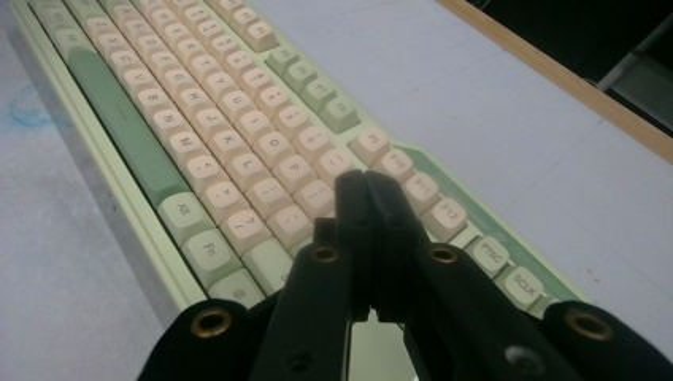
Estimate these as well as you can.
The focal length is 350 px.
camera to pixel [127, 145] distance pls
[A] 6.6 inches
[B] 4.0 inches
Answer: A
Which is at less depth: pixel [208, 283] or pixel [172, 167]?
[A] pixel [208, 283]
[B] pixel [172, 167]
Answer: A
Please tell me the depth of pixel [557, 46] as seen from the camera.
[A] 27.7 inches
[B] 57.5 inches
[C] 119.3 inches
[D] 247.5 inches
Answer: B
How far is pixel [651, 213] from where the picture was taken?
[A] 10.4 inches
[B] 4.7 inches
[C] 22.8 inches
Answer: A
Say the depth of pixel [529, 172].
[A] 10.3 inches
[B] 6.5 inches
Answer: A
Distance of pixel [511, 46] from the lens?
[A] 29.3 inches
[B] 16.2 inches
[C] 9.0 inches
[D] 5.0 inches
Answer: B
Based on this photo, what's the distance between pixel [208, 283] and pixel [529, 172]?
[A] 9.4 inches
[B] 4.7 inches
Answer: A
